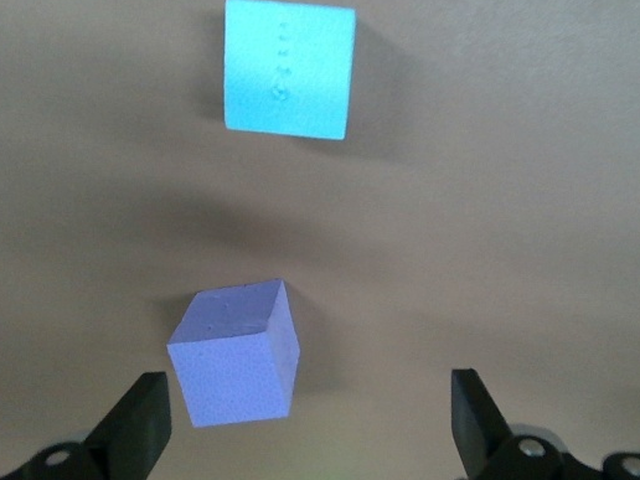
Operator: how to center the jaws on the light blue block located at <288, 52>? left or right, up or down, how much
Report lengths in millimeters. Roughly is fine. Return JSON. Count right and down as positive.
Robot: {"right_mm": -13, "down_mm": -121}
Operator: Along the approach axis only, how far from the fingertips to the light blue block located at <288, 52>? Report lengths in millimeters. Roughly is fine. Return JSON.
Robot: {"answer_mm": 69}
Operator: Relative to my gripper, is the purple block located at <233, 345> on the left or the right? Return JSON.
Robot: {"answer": "left"}
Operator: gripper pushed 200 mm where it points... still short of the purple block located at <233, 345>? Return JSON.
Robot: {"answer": false}
